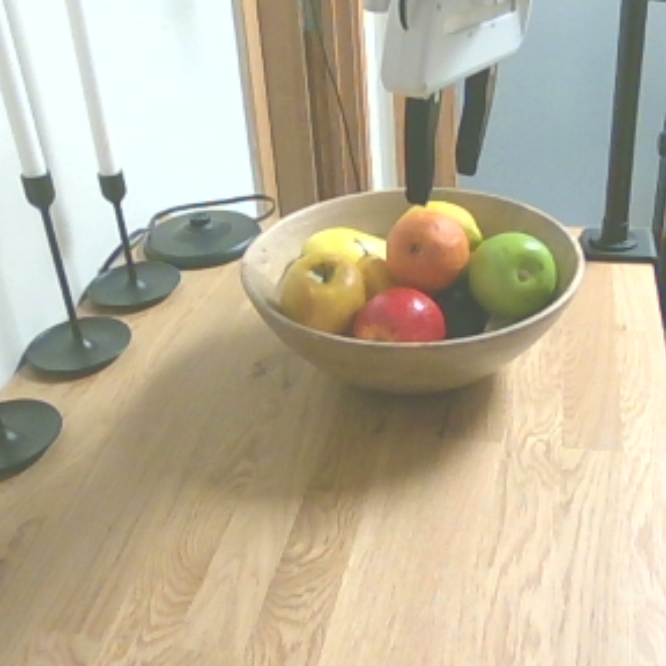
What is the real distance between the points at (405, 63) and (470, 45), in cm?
8.2
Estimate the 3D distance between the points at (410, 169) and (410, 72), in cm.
10.3
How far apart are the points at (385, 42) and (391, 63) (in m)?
0.015
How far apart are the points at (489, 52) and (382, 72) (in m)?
0.125
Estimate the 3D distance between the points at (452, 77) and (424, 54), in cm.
5.6
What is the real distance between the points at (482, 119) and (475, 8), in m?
0.115
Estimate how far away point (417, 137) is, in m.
0.701
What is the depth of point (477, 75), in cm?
75.9
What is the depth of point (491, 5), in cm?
70.9
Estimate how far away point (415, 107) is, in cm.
68.6
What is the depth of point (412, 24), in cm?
62.3
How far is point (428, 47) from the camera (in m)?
0.627
